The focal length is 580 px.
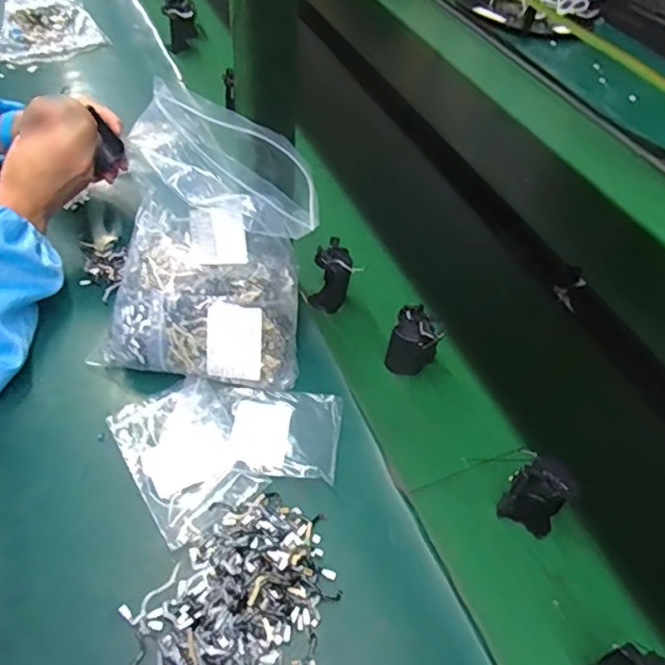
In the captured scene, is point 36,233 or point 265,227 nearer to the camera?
point 265,227

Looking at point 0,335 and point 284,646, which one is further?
point 0,335

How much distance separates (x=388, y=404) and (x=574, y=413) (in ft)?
0.935

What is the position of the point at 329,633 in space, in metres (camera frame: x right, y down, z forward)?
(-0.002, 0.223, 0.430)

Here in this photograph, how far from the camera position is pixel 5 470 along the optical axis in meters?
0.508

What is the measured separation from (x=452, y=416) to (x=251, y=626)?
26.9cm

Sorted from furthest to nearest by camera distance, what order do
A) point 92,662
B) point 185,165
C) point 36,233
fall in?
point 36,233 > point 185,165 > point 92,662

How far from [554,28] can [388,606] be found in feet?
3.912

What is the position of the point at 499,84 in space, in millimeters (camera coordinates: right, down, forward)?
(328, -486, 1142)

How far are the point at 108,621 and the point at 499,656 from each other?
0.287 metres

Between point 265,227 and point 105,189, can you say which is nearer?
point 265,227

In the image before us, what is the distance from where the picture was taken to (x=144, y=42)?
3.420 feet

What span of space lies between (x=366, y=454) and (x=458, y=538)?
0.343 feet

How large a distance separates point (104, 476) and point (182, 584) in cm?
12.5

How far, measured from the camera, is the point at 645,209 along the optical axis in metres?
0.873

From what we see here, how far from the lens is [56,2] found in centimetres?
106.0

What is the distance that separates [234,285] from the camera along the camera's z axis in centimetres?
53.8

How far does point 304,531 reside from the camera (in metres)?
0.475

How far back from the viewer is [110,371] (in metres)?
0.574

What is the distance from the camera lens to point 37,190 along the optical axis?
1.930ft

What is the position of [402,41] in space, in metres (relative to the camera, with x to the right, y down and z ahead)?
(0.205, -0.850, 1.699)

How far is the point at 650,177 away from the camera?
0.907 m

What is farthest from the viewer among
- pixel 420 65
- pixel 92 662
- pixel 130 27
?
pixel 420 65
